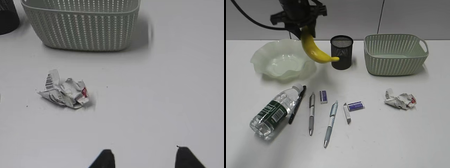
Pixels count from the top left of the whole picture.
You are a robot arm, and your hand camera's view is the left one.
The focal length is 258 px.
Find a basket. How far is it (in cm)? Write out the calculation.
Position in the image: (82, 25)
Edges: (31, 24), (135, 24)
Size in the image = 135 - 31 = 104 px
Real size ≈ 18.3 cm
Distance from the camera = focal length × real size / size in the image = 258 × 18.3 / 104 = 45.4 cm
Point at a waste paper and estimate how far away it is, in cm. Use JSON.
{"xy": [64, 92], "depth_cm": 40.8}
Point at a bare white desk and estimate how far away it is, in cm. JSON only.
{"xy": [190, 82], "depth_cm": 47.1}
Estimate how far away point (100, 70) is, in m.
0.47
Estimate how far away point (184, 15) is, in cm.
60.8
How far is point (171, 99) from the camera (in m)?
0.44
